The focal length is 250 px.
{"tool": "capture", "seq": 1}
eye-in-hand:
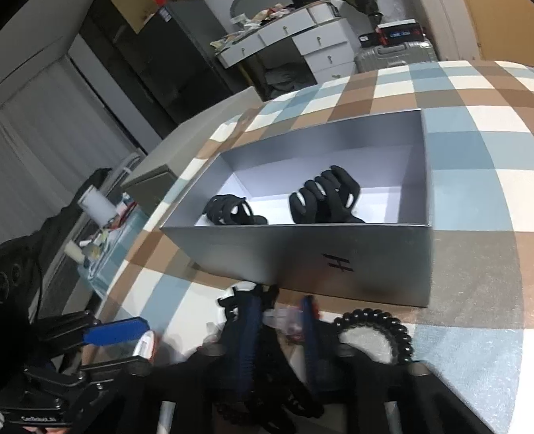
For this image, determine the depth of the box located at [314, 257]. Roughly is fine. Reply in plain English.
The range from the camera to the box located at [314, 257] is 11cm.
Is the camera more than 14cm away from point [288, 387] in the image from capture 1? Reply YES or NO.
NO.
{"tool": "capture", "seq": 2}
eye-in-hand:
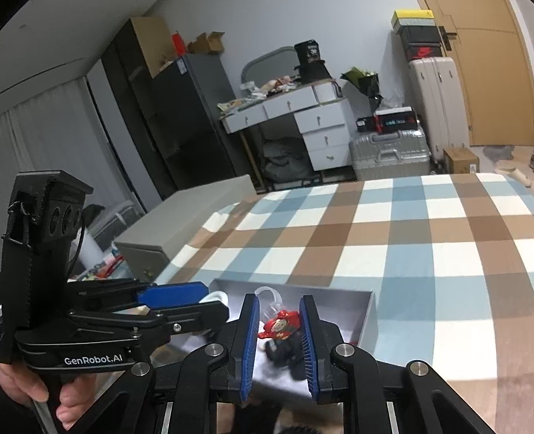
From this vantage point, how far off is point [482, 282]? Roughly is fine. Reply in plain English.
From the viewpoint of this photo, point [482, 282] is 18cm away.
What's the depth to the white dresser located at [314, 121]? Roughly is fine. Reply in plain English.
The range from the camera to the white dresser located at [314, 121] is 160cm.
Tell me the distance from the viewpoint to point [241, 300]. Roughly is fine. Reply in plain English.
From the viewpoint of this photo, point [241, 300] is 27cm away.
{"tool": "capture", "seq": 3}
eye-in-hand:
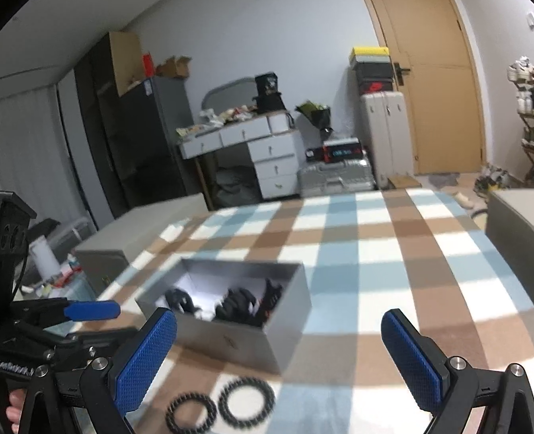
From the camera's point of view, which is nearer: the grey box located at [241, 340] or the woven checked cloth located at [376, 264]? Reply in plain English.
Of the woven checked cloth located at [376, 264] and the grey box located at [241, 340], the one nearer the lens is the grey box.
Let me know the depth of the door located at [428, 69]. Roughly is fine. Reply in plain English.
The z-distance from the camera to the door located at [428, 69] is 148cm.
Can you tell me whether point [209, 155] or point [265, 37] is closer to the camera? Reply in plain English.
Of the two, point [209, 155] and point [265, 37], the one nearest the camera is point [265, 37].
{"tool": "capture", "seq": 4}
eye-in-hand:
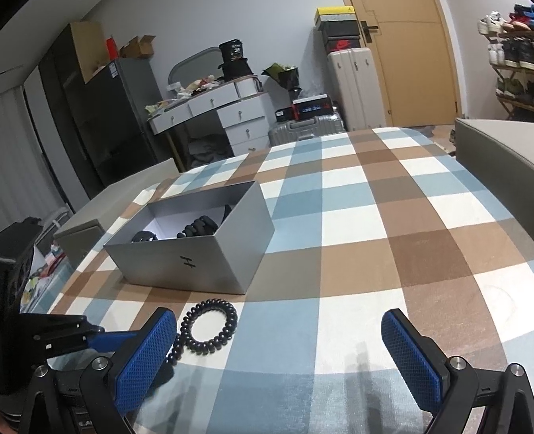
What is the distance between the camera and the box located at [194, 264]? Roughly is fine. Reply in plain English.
The box located at [194, 264] sits 20cm from the camera.
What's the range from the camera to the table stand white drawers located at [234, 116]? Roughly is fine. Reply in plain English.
Looking through the camera, the table stand white drawers located at [234, 116] is about 170cm away.
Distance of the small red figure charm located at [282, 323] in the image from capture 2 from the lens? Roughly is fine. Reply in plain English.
Relative to the camera, the small red figure charm located at [282, 323] in the image from capture 2 sits at a depth of 12cm.
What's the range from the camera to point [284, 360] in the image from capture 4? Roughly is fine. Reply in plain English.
Looking through the camera, point [284, 360] in the image from capture 4 is about 14cm away.
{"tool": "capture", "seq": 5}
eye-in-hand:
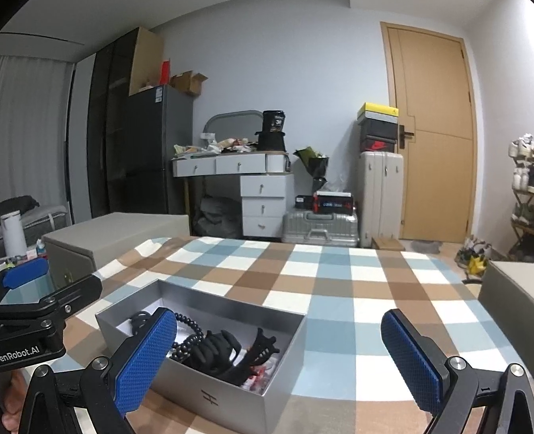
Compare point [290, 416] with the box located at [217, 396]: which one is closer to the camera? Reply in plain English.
Looking at point [290, 416] and the box located at [217, 396], the camera sits closer to the box located at [217, 396].
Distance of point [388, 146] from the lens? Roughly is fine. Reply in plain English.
In this image, the depth of point [388, 146] is roughly 155cm.
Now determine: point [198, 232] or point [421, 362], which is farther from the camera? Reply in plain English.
Ranking point [198, 232] and point [421, 362] by depth, the farther comes out as point [198, 232].
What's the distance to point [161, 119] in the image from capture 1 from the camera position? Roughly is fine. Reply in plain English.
The range from the camera to point [161, 119] in the image from capture 1 is 247cm.
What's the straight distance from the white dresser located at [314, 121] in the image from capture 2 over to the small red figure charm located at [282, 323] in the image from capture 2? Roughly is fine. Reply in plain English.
As the crow flies, the white dresser located at [314, 121] in the image from capture 2 to the small red figure charm located at [282, 323] in the image from capture 2 is 167cm.
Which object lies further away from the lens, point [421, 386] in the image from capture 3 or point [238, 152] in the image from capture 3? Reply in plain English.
Of the two, point [421, 386] in the image from capture 3 and point [238, 152] in the image from capture 3, the farther is point [238, 152] in the image from capture 3.
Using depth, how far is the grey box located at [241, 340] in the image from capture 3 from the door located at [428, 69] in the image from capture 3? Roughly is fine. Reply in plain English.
The distance from the grey box located at [241, 340] in the image from capture 3 to the door located at [428, 69] in the image from capture 3 is 235cm.
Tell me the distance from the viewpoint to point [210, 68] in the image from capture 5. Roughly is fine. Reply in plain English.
Point [210, 68] in the image from capture 5 is at a depth of 215cm.
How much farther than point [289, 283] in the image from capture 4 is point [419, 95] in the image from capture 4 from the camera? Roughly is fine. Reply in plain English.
Relative to the camera, point [419, 95] in the image from capture 4 is deeper than point [289, 283] in the image from capture 4 by 149cm.
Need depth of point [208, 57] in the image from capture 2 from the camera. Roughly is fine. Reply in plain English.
Along the camera's viewing axis, point [208, 57] in the image from capture 2 is 190cm out.
